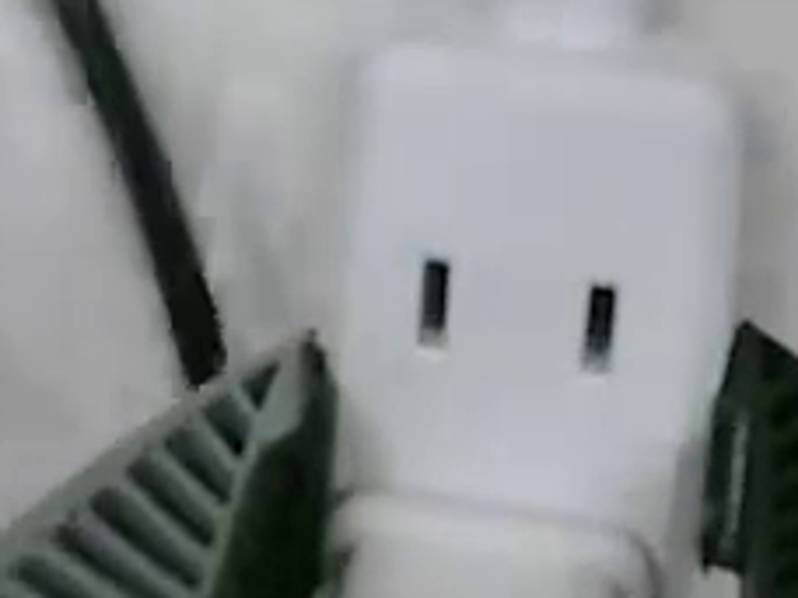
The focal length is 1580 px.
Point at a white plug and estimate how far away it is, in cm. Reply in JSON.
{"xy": [533, 323], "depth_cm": 12.1}
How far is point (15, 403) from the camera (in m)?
0.157
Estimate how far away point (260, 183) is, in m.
0.146
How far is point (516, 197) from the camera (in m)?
0.121
